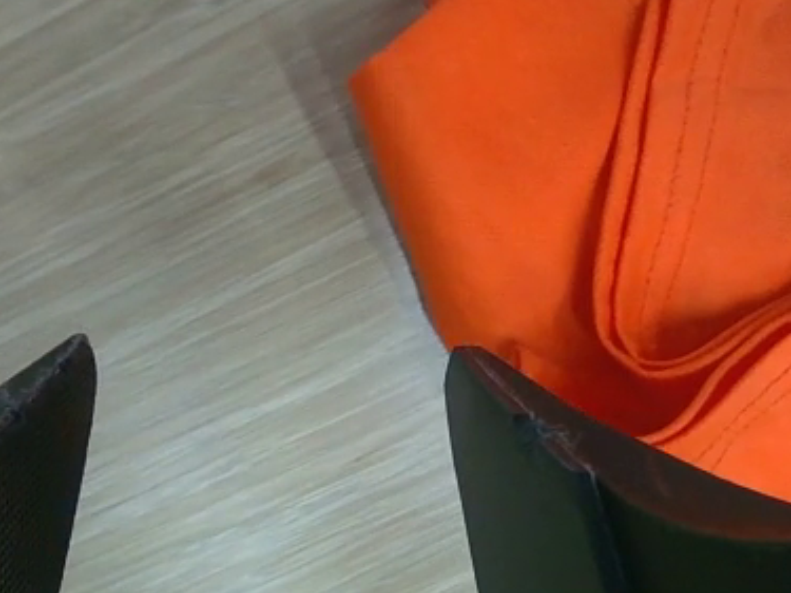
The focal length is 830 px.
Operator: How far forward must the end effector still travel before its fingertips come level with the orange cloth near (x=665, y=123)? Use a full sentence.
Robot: The remaining forward travel before the fingers are even with the orange cloth near (x=665, y=123) is 2.3 inches.
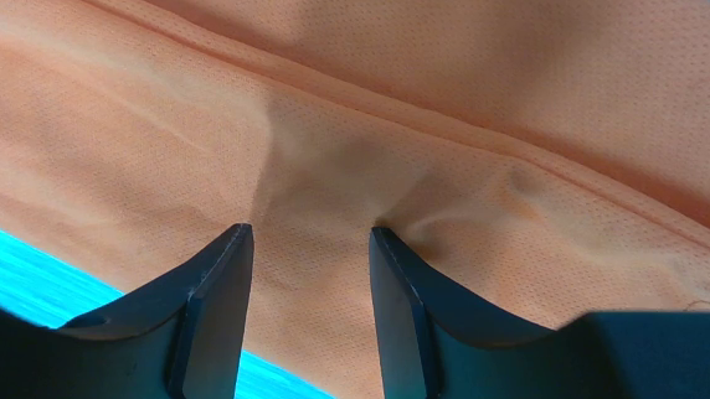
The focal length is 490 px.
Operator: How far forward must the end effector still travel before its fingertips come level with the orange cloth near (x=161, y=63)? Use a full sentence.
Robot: The remaining forward travel before the fingers are even with the orange cloth near (x=161, y=63) is 1.3 inches.
